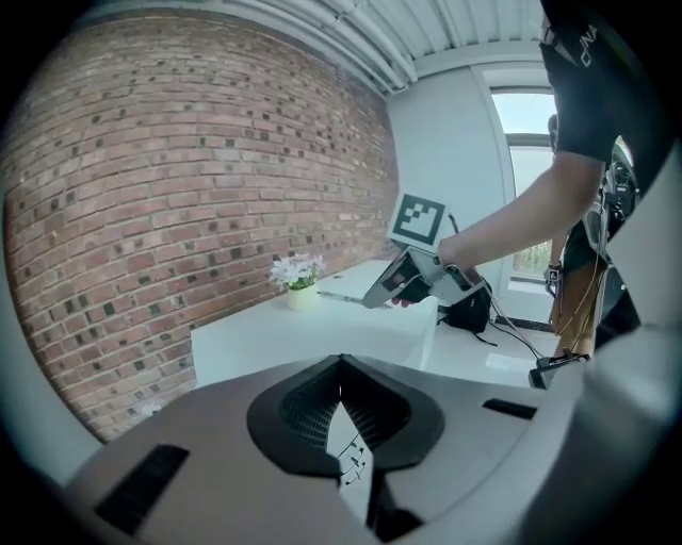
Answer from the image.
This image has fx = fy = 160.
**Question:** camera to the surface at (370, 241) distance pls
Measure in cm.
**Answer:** Approximately 133.2 centimeters.

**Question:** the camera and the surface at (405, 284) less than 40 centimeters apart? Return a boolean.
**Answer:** True

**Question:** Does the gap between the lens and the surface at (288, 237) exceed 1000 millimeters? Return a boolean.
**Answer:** False

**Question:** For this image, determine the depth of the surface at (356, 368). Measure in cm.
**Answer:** About 8.7 centimeters from the camera.

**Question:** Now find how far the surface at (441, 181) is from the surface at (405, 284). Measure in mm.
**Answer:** Roughly 1820 millimeters in a straight line.

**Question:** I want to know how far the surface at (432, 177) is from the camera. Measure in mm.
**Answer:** 1449 millimeters, roughly.

